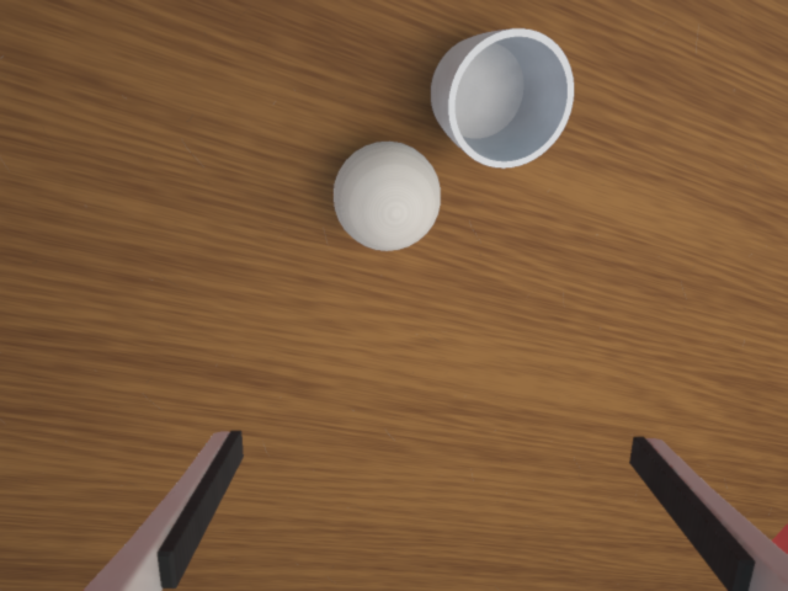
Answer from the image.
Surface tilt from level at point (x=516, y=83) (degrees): 1 deg
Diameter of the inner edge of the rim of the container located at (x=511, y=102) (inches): 2.5 inches
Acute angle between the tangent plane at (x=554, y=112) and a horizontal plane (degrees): 89 deg
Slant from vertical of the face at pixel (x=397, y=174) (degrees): 51 deg
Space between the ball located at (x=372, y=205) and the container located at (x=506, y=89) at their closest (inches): 0.7 inches
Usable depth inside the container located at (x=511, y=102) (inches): 2.2 inches
